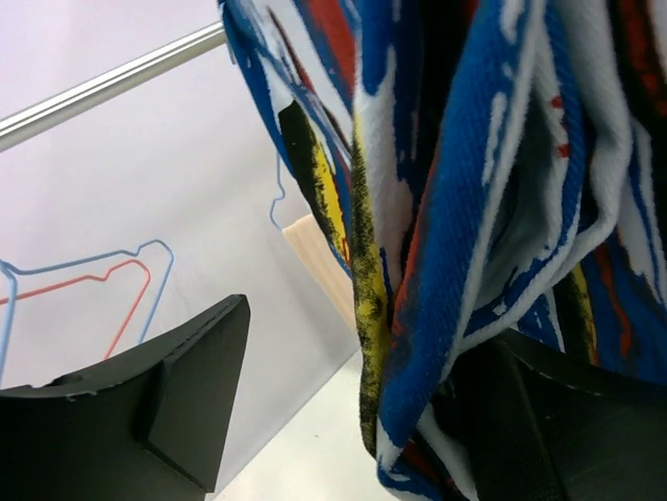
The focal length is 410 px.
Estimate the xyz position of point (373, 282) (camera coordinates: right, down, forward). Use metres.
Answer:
(0.007, 0.006, 0.078)

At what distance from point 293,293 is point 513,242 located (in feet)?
1.956

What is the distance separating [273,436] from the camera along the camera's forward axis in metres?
0.623

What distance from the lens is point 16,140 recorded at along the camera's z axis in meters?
0.315

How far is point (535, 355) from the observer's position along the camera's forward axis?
0.088 metres

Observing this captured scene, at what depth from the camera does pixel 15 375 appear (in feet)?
1.604

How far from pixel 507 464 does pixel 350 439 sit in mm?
483

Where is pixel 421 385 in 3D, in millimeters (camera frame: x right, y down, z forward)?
(16, 26, 80)

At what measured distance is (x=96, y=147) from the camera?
0.527 meters

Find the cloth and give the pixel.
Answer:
(501, 208)

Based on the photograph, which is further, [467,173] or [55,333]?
[55,333]

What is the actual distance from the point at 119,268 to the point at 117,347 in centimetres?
10.5

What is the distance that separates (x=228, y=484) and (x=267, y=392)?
137 mm

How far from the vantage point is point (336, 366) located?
2.268ft

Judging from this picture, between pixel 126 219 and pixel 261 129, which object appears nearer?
pixel 126 219

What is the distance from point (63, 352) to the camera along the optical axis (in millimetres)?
512

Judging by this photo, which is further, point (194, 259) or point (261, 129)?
point (261, 129)

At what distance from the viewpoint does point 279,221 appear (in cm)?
65.3
